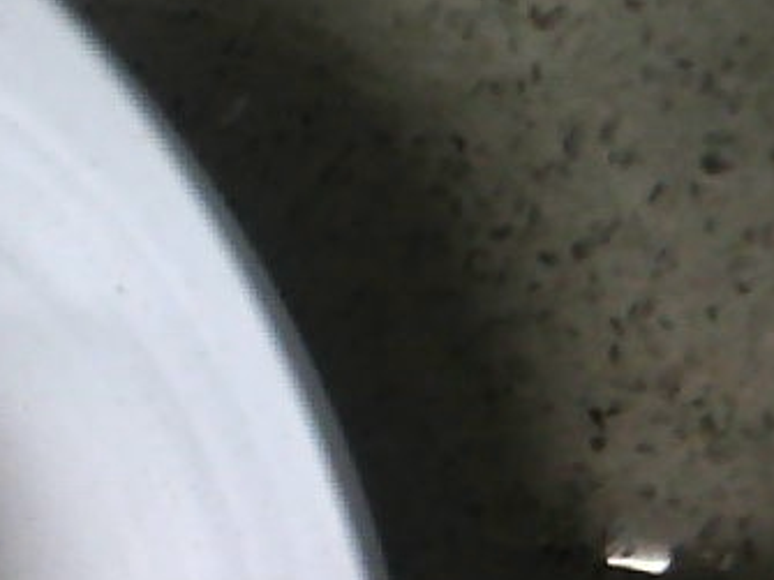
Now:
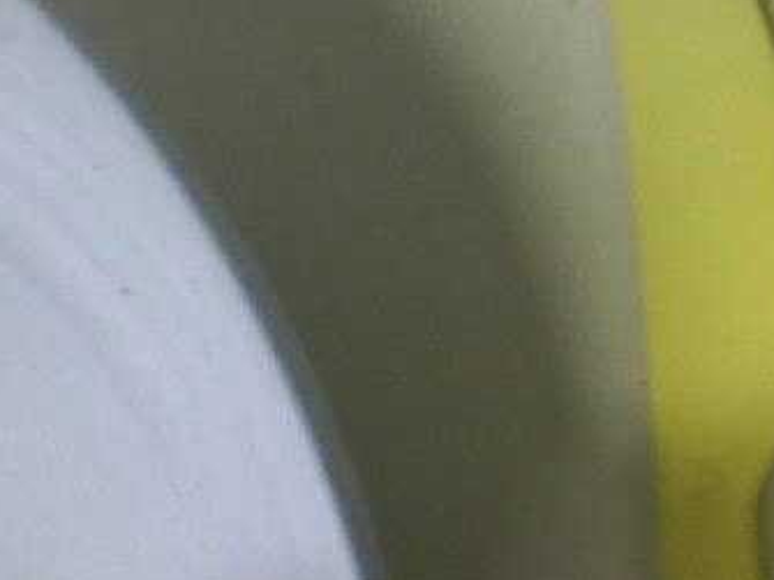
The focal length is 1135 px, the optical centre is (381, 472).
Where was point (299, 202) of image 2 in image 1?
out of view
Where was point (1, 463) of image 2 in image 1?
out of view
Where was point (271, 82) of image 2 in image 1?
out of view
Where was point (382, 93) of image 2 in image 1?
out of view
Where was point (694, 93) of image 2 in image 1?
out of view
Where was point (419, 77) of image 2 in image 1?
out of view
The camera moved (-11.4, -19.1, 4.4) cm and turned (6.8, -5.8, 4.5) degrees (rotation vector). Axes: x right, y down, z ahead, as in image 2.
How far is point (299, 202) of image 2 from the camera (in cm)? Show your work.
In image 1: out of view, so can't triangulate
Depth ≈ 17.7 cm
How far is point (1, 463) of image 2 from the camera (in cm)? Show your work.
In image 1: out of view, so can't triangulate
Depth ≈ 14.9 cm
